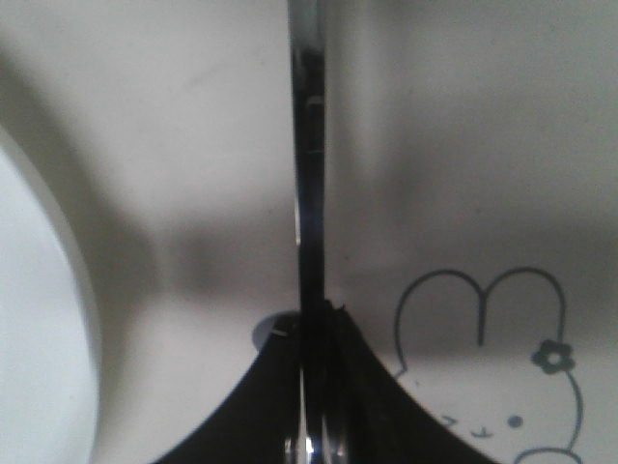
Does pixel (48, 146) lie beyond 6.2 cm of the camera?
Yes.
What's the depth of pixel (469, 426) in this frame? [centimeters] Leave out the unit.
14.8
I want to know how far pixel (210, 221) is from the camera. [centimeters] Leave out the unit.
13.4
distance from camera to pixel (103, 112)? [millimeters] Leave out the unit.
127
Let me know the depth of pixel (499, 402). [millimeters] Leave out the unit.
146
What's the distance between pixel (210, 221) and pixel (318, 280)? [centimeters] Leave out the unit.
3.8
